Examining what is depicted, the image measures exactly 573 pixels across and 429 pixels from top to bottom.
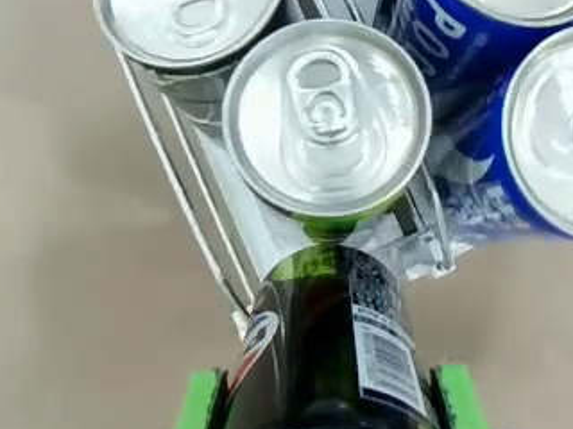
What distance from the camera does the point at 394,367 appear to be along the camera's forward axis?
13.0cm

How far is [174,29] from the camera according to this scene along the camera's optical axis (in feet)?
0.524

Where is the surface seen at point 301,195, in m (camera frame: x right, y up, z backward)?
(0.003, 0.004, -0.141)

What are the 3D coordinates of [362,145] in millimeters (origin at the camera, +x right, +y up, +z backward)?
(17, 15, -140)

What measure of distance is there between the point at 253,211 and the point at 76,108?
10.1 cm

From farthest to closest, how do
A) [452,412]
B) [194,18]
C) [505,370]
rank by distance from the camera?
1. [505,370]
2. [194,18]
3. [452,412]

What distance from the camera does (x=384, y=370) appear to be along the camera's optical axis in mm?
126

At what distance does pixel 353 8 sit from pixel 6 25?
0.570 ft

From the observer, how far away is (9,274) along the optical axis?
0.295 meters

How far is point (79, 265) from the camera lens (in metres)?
0.293

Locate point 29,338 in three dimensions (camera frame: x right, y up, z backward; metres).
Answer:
(-0.125, -0.060, -0.294)

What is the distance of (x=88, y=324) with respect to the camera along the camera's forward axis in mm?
292

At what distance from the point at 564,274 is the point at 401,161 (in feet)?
0.586

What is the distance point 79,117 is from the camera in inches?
11.57

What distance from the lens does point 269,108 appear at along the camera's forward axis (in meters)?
0.145

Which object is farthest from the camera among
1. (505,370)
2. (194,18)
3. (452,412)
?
(505,370)

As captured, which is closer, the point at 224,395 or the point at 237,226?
the point at 224,395

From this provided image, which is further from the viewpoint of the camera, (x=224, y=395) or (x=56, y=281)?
(x=56, y=281)

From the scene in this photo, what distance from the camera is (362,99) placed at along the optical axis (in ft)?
0.462

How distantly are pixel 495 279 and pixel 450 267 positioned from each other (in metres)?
0.027

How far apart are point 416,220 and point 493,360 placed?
3.04 inches

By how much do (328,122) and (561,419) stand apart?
0.718 ft
